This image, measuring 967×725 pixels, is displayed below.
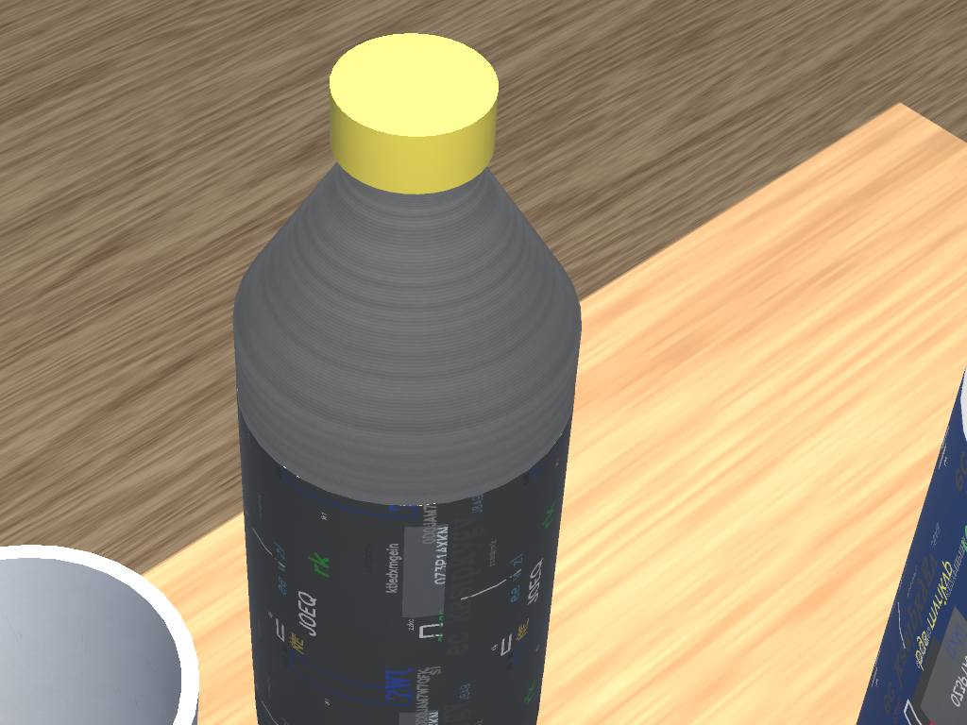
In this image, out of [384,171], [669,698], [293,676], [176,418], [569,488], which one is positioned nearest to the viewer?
[384,171]

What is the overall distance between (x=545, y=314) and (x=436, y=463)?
0.035m

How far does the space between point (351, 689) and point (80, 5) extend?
158.6 cm

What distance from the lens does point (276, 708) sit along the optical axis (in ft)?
1.491

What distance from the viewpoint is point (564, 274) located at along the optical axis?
0.399 m

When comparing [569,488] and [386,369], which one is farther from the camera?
[569,488]

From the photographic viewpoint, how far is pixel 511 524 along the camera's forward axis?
15.77 inches

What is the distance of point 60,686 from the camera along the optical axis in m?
0.389

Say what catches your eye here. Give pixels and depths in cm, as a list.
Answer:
- bottle (404, 413): 37.0 cm

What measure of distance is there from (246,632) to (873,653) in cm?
15.7

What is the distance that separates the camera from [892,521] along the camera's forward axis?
53.4 centimetres

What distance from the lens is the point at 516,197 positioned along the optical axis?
1.747 meters

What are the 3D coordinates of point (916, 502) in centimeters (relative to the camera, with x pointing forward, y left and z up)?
(53.9, -11.6, -3.8)

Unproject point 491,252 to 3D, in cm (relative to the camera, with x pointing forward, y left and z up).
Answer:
(36.9, -0.1, 2.0)

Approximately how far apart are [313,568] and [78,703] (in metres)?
0.053

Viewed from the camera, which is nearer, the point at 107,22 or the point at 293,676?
the point at 293,676

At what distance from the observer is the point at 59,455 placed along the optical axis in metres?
1.511

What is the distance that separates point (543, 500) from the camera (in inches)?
16.00
